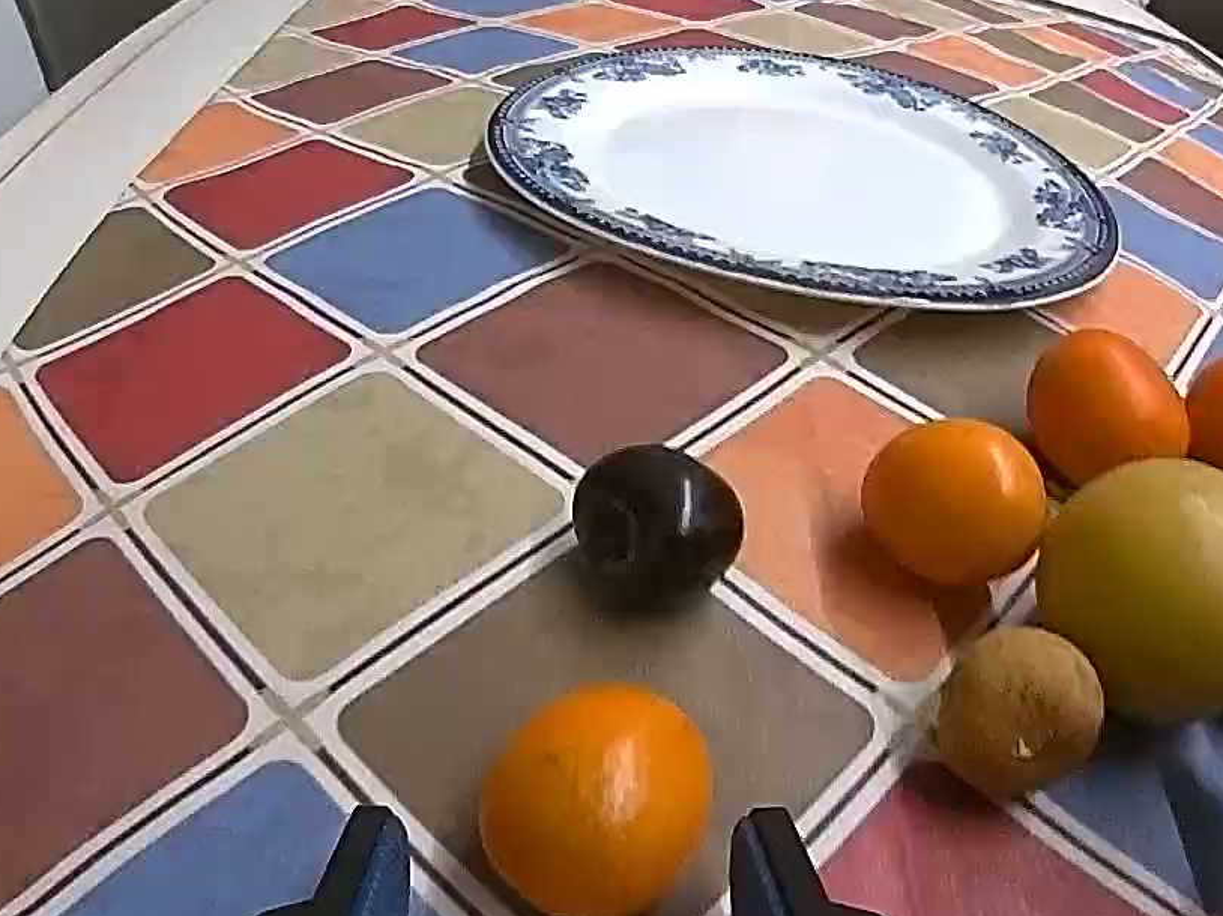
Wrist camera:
Q1. Which way, left or right, should the robot turn its wrist to bring the small brown round fruit at pixel (1025, 699) to the middle of the picture?
A1. right

Q2. For the small brown round fruit at pixel (1025, 699) to be kept by the crop, which half of the frame should be trimmed off, right or left?
A2. left

